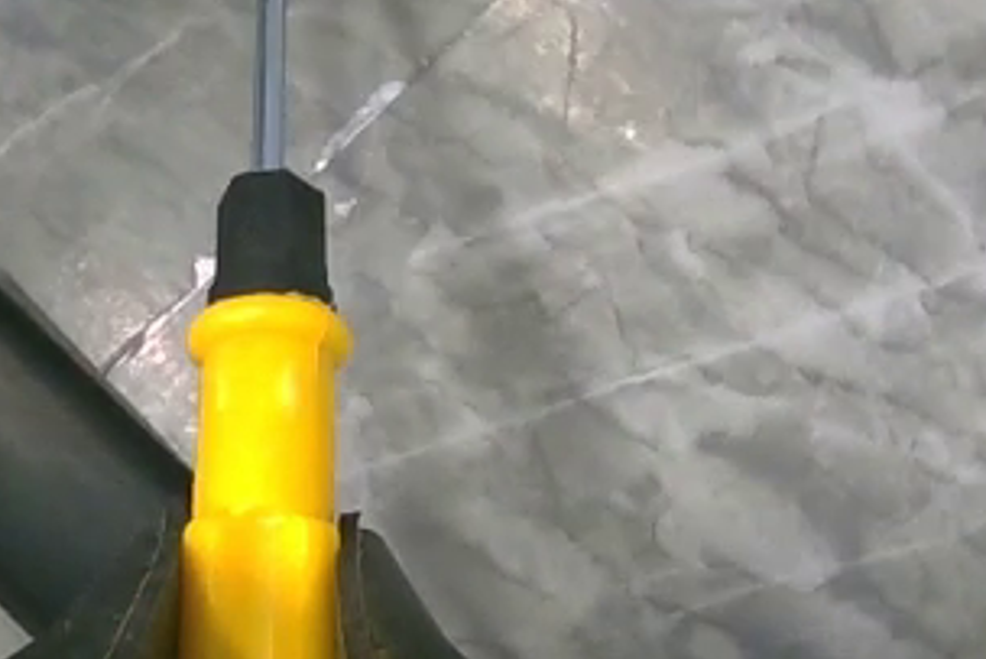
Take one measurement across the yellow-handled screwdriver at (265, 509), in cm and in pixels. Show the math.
Physical span: about 1.5 cm
Edges: (191, 507), (334, 511)
Span in pixels = sqrt((334 - 191)^2 + (511 - 507)^2) = 143 px
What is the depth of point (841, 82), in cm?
18.5
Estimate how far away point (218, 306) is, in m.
0.144
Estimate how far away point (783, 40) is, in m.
0.186
